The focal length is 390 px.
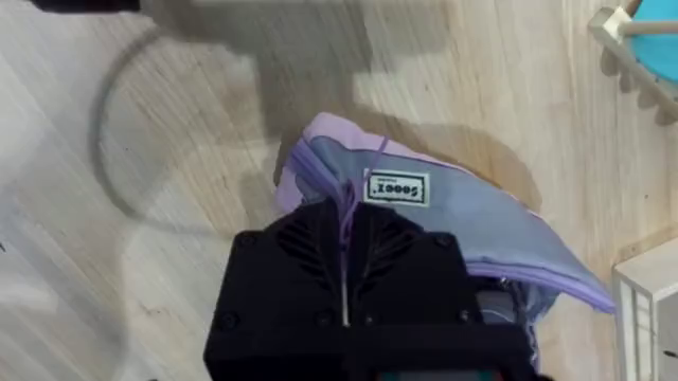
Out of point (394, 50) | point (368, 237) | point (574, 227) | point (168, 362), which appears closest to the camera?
point (368, 237)

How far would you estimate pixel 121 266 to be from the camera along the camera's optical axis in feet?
0.868

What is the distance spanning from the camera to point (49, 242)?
249 millimetres

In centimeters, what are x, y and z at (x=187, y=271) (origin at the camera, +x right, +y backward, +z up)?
(-11.1, -27.6, -6.2)

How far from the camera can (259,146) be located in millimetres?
252

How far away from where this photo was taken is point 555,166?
30.4cm

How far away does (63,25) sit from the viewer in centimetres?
20.7

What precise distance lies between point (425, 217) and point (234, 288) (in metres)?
0.109

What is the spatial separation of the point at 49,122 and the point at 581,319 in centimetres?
46.3

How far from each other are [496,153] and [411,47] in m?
0.104

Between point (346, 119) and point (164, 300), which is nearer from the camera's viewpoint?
point (346, 119)

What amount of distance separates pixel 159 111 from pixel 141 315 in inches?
6.01

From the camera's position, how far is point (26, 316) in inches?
10.42

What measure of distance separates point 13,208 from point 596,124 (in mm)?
405

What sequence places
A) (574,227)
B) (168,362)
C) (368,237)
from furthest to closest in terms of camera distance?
1. (574,227)
2. (168,362)
3. (368,237)

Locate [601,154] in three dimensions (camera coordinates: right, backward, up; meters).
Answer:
(0.206, -0.309, 0.024)

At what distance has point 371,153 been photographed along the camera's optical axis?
21.7cm

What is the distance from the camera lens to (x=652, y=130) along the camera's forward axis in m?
0.310

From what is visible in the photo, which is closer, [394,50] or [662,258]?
[394,50]

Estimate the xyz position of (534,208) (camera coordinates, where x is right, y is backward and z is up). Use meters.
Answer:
(0.155, -0.315, -0.020)

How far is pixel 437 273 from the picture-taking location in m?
0.145

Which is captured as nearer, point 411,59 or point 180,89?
point 180,89

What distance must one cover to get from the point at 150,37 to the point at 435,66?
0.566 ft
